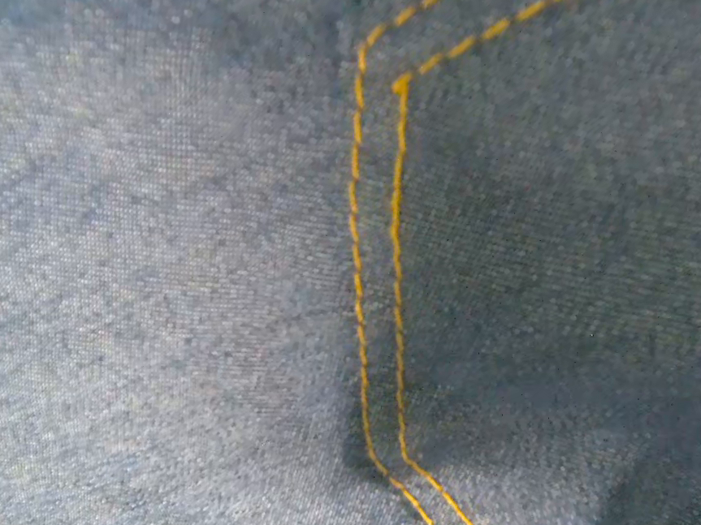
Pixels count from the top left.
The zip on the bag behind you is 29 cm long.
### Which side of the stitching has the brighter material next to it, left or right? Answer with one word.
Left

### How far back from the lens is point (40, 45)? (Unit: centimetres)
9.0 cm.

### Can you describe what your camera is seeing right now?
I see a close-up of woven, denim-like fabric with two roughly parallel lines of stitching running down it and bending near the top and bottom. The fabric is brighter on the left and darker on the right. No gripper fingers or other objects are in view.

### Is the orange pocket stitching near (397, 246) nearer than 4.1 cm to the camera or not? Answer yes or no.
No.

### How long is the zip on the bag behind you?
The zip on the bag is 29 cm long.

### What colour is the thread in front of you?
The thread is a golden orange-yellow.

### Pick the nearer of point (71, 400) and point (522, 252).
Point (522, 252).

